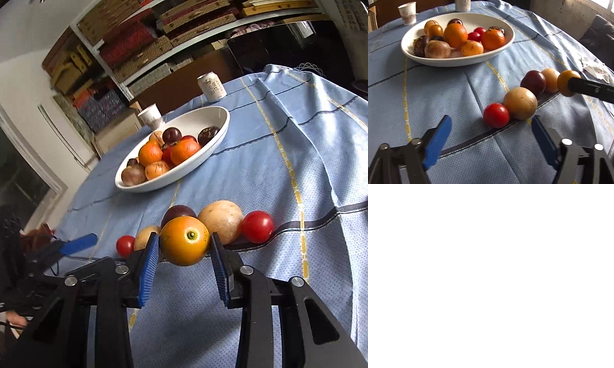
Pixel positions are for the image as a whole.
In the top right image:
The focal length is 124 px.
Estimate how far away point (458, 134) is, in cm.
13.6
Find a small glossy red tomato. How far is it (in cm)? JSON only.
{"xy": [496, 115], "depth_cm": 13.3}
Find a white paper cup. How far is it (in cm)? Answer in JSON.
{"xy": [407, 13], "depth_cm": 31.6}
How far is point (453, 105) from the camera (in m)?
0.16
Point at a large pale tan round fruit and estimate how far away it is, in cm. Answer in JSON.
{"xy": [520, 103], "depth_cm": 14.3}
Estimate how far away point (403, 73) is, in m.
0.19
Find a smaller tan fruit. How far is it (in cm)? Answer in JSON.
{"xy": [550, 80], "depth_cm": 18.1}
